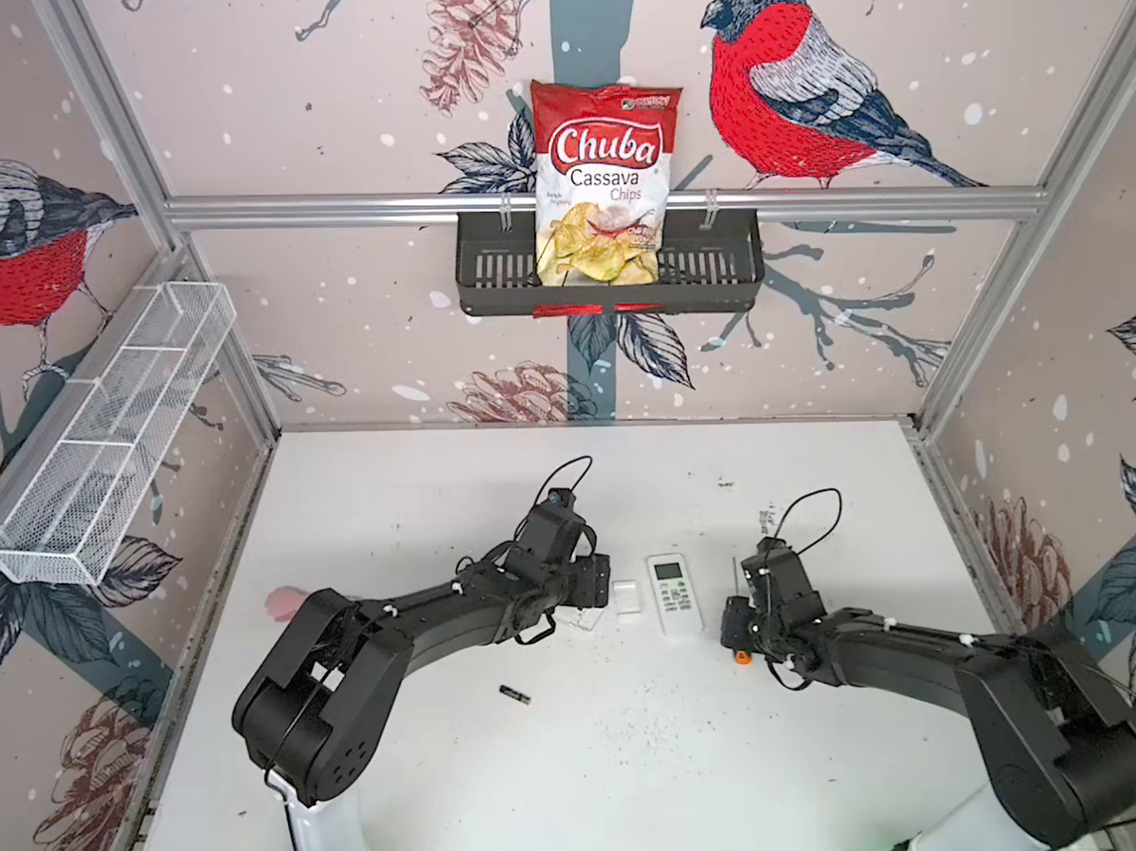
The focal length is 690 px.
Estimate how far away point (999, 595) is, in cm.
106.4
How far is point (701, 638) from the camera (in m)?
0.964
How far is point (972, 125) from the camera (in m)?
0.895
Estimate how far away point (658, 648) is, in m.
0.958
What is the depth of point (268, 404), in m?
1.237
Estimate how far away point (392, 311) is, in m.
1.094
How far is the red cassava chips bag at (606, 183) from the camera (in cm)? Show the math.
Physical size ~ 17.2 cm
Endpoints: (537, 183), (674, 183)
Size in pixels = 674 - 537 = 137 px
Distance = focal length * physical size / size in pixels = 690 * 17.2 / 137 = 86.6 cm
